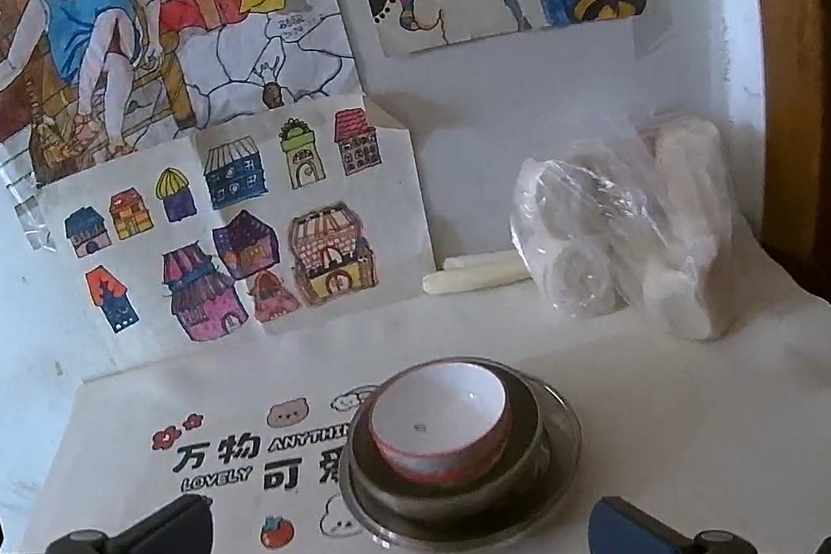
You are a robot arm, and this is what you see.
Estimate the true distance between the white bowl located at [439, 422] and the smaller metal plate located at [523, 508].
A) 4.2 centimetres
B) 13.6 centimetres
C) 24.7 centimetres
D) 7.5 centimetres
D
When you look at this picture and think about how far things are from the camera, which would you say is nearer, the plastic bag located at [630, 220] or the smaller metal plate located at [523, 508]?
A) the plastic bag
B) the smaller metal plate
B
What depth does the camera see the white bowl located at [439, 422] at?
A) 20.9 centimetres
B) 11.9 centimetres
C) 36.9 centimetres
C
What would you say the width of the white bowl located at [439, 422] is?
A) 9.0 centimetres
B) 4.9 centimetres
A
